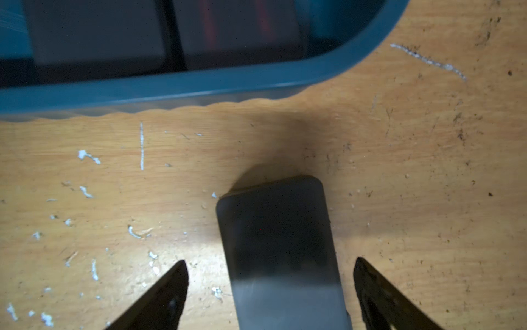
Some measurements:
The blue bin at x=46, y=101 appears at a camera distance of 7cm.
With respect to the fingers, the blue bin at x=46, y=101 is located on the left.
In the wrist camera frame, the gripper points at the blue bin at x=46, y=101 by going up.
